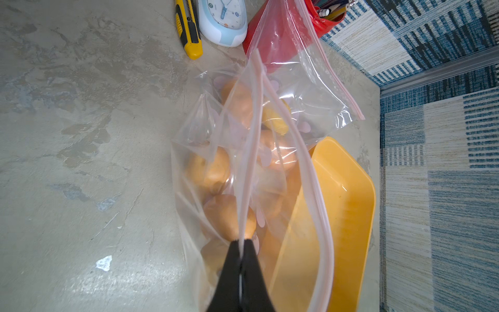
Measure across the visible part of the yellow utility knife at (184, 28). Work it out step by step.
True span: about 3.5 cm
Opposite edges: (177, 30), (198, 27)
Span in pixels = sqrt((198 - 177)^2 + (30 - 27)^2) = 21 px
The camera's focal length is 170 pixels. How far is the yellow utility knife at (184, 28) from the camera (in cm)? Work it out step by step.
Depth = focal length * true span / span in pixels = 170 * 3.5 / 21 = 28.3 cm
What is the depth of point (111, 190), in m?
0.235
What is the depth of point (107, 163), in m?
0.236
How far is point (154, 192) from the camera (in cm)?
26.0
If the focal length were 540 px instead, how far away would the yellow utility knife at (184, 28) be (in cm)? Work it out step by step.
Depth = focal length * true span / span in pixels = 540 * 3.5 / 21 = 90.0 cm
